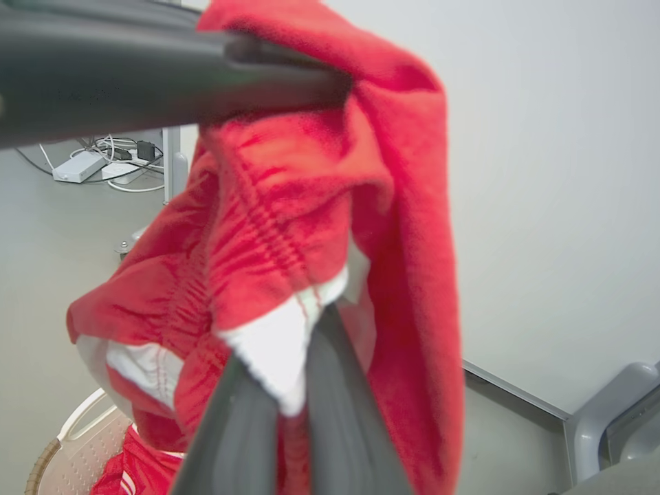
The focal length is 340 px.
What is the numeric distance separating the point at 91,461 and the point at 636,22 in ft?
2.676

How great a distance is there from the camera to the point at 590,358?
56.4cm

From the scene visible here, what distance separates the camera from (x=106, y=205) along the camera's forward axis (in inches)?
36.76

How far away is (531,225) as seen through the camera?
0.518m

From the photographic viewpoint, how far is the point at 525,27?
16.58 inches

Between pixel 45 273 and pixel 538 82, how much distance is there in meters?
0.967

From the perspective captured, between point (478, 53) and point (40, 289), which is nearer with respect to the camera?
point (478, 53)

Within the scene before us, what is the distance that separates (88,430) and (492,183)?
0.622 meters

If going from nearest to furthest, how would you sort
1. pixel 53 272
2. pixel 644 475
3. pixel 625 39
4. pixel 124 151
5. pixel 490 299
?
pixel 644 475, pixel 625 39, pixel 490 299, pixel 53 272, pixel 124 151

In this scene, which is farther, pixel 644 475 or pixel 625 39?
pixel 625 39

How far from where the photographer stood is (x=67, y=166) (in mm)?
1018

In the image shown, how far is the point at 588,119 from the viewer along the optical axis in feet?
1.430

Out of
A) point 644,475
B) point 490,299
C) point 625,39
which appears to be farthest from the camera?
point 490,299

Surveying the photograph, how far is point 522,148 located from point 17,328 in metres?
0.898

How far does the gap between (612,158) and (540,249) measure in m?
0.149

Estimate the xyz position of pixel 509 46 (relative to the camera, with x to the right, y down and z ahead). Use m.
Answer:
(0.225, -0.254, 0.436)

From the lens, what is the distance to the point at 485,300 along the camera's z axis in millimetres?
598

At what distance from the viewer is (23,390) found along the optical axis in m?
0.483

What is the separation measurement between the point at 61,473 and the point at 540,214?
0.691 m

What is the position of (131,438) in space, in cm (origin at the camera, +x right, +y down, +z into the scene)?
(-25.7, 24.8, 40.5)

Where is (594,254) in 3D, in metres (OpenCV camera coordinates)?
(0.370, 0.009, 0.498)

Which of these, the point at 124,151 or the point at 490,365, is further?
the point at 124,151

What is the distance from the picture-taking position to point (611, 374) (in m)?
0.562
